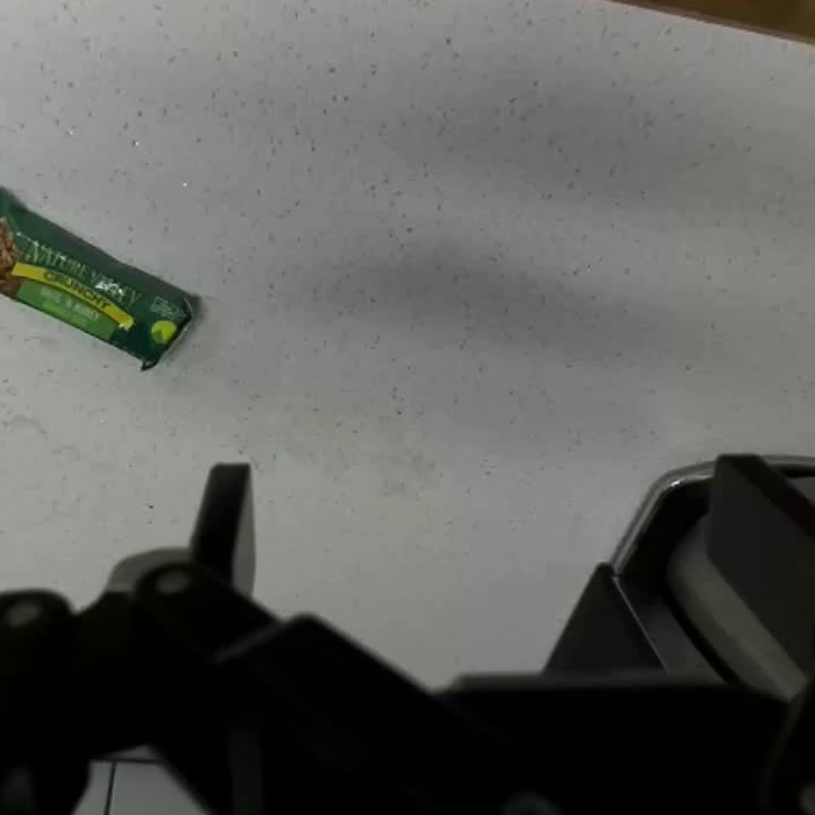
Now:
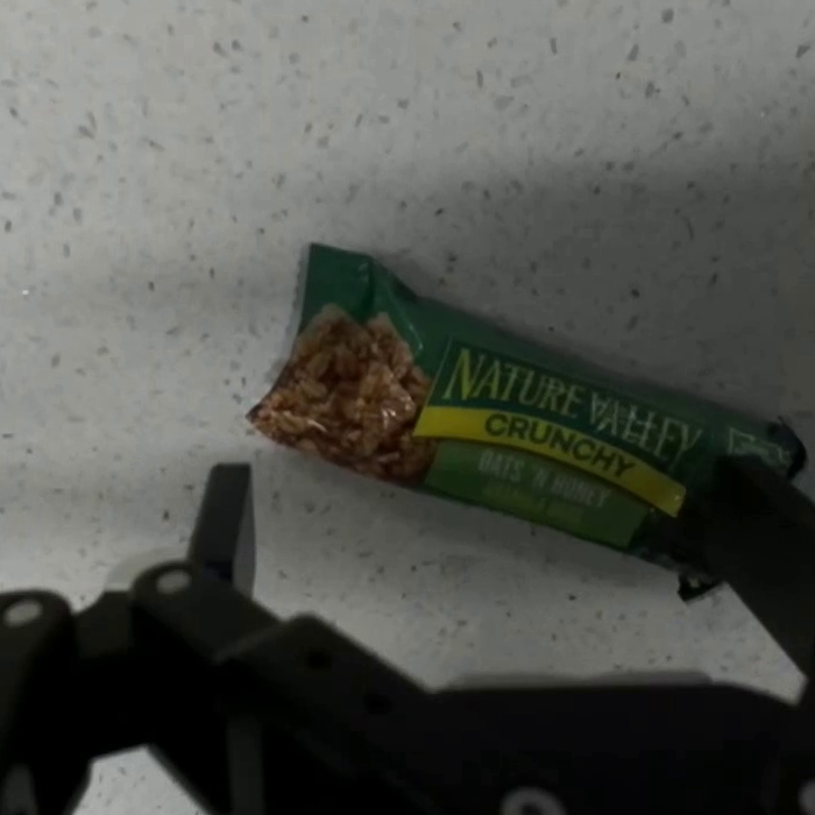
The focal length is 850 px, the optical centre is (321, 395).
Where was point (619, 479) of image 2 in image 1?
[104, 309]
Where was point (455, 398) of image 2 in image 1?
[30, 261]
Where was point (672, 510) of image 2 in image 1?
[127, 327]
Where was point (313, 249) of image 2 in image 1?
out of view
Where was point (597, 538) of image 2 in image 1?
[95, 334]
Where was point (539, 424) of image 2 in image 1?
[68, 279]
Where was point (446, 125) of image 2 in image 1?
[41, 138]
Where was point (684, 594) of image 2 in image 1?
[142, 368]
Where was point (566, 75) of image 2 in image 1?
[95, 128]
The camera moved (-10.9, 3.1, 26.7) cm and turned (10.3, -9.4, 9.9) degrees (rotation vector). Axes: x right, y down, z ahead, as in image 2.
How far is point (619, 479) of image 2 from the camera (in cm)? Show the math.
Match in image 1: (104, 309)
Lens distortion: small
Corrected for the turn = (104, 309) rotated by (-10.3, 9.4, -9.9) degrees = (249, 488)
Parallax in x = 249 − 619 = -370 px
Pixels from centre = 249 − 321 = -72 px
Depth = (focal length × move right − pixels from centre × move ahead) ÷ parallax = (850 × (-10.9) − (-72) × 26.7) ÷ (-370) = (-9265 − (-1922.4)) ÷ (-370) = -7342.6 ÷ (-370) = 19.8 cm
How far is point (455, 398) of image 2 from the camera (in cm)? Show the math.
Match in image 1: (30, 261)
Lens distortion: small
Corrected for the turn = (30, 261) rotated by (-10.3, 9.4, -9.9) degrees = (175, 454)
Parallax in x = 175 − 455 = -280 px
Pixels from centre = 175 − 321 = -146 px
Depth = (focal length × move right − pixels from centre × move ahead) ÷ parallax = (850 × (-10.9) − (-146) × 26.7) ÷ (-280) = (-9265 − (-3898.2)) ÷ (-280) = -5366.8 ÷ (-280) = 19.2 cm
